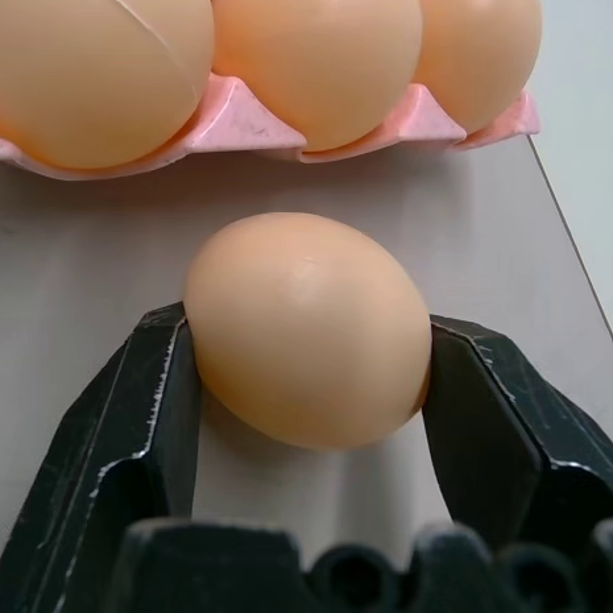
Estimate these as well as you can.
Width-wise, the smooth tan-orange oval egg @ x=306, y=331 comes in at 3.9 centimeters.
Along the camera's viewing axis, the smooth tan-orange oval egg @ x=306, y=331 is 7.6 centimeters out.
